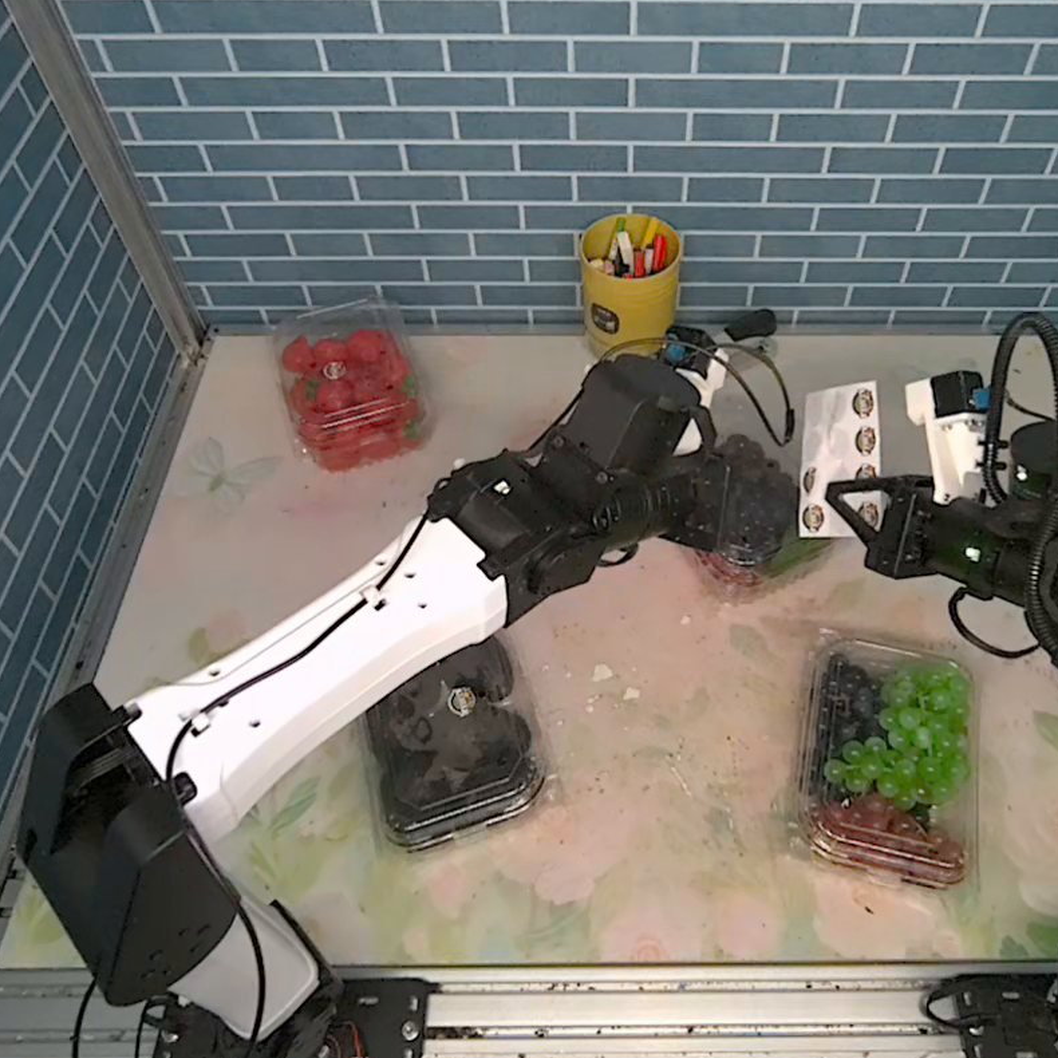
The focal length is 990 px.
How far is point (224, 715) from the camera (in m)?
0.44
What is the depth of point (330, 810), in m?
0.86
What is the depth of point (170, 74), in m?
1.00
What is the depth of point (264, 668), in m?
0.46
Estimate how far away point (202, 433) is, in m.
1.14
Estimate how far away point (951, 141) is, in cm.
106.7
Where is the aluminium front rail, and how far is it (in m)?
(845, 1025), 0.768 m
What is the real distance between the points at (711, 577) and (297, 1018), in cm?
52.5
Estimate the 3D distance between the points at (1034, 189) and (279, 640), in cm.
97.4
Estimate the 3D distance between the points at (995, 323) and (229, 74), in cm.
95.0
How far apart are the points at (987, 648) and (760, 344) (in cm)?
60.2
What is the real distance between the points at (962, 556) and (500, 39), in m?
0.66
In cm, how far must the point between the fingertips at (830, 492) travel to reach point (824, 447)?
3.6
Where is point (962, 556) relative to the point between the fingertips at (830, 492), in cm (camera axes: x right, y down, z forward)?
6.4, 3.5, -11.4
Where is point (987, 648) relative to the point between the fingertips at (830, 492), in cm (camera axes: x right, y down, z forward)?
7.8, 9.5, -12.1
